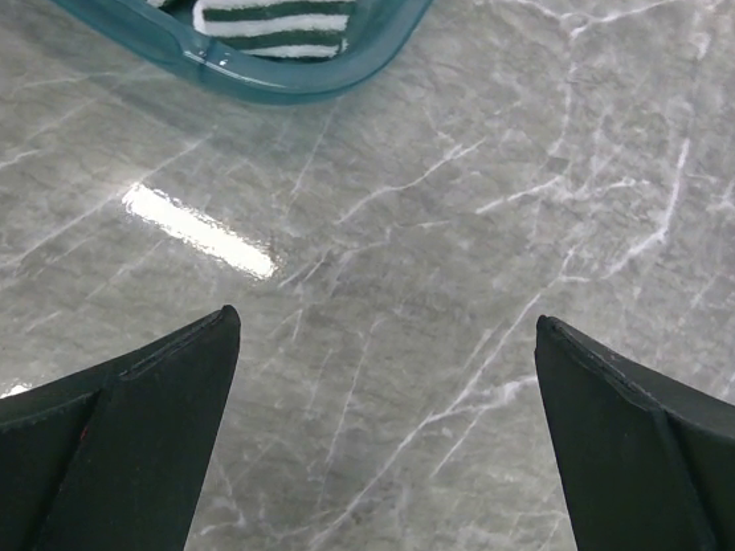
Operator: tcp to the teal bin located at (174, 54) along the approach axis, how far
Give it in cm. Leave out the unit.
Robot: 14.5
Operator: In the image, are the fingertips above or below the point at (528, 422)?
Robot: above
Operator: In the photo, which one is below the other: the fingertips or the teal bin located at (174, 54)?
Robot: the fingertips
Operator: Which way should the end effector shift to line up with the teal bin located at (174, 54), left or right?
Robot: left
